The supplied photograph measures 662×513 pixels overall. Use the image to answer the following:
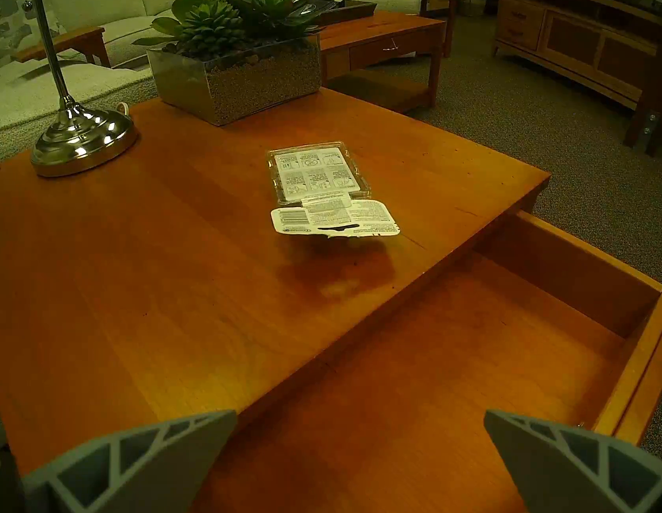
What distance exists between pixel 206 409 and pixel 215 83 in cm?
44.7

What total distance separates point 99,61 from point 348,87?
1249 millimetres

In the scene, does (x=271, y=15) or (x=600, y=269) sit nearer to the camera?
(x=600, y=269)

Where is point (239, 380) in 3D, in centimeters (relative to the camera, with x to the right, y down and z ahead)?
(-6.1, 8.0, 24.6)

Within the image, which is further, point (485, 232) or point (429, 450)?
point (485, 232)

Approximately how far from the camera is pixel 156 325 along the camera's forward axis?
286 millimetres

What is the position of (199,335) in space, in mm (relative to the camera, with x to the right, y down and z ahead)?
(-97, 56, 277)

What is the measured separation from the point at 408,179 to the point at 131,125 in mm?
396

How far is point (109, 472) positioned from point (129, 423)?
18.1 centimetres

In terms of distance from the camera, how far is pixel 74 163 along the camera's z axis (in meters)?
0.478

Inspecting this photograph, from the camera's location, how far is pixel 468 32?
3.776m

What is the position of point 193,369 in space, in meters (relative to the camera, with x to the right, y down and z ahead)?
(-0.094, 0.075, 0.254)

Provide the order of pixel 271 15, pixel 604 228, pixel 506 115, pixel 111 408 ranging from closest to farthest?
pixel 111 408 < pixel 271 15 < pixel 604 228 < pixel 506 115

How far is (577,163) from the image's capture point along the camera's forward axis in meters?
1.712

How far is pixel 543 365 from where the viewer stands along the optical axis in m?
0.355

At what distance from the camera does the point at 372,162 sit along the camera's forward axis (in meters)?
0.463

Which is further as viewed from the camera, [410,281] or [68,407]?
[410,281]

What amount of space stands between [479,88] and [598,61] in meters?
0.794

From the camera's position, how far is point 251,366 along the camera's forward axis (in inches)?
10.00

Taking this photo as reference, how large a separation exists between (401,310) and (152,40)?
1.732 feet

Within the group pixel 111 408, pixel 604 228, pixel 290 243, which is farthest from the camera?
pixel 604 228

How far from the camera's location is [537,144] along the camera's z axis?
184.8cm

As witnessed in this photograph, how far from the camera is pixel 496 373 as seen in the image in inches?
13.81
